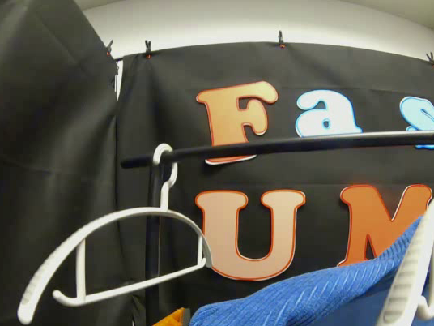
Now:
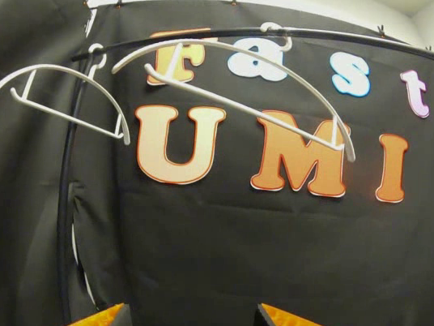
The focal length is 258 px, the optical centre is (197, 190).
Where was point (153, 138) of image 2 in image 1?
[221, 230]
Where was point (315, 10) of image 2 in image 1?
[363, 44]
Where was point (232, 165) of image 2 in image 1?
[314, 250]
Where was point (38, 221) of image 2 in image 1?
out of view
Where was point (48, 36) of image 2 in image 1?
[71, 106]
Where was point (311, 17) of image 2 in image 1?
[365, 54]
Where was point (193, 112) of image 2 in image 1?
[266, 197]
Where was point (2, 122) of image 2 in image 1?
[34, 229]
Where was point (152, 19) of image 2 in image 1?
[193, 73]
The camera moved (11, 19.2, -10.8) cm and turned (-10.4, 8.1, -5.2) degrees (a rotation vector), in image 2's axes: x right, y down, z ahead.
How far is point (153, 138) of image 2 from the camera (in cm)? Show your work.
In image 1: (221, 230)
Lens distortion: too large to triangulate
Depth by eye ≈ 87.7 cm
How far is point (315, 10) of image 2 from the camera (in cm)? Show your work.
In image 1: (363, 44)
Lens distortion: too large to triangulate
Depth by eye ≈ 76.7 cm
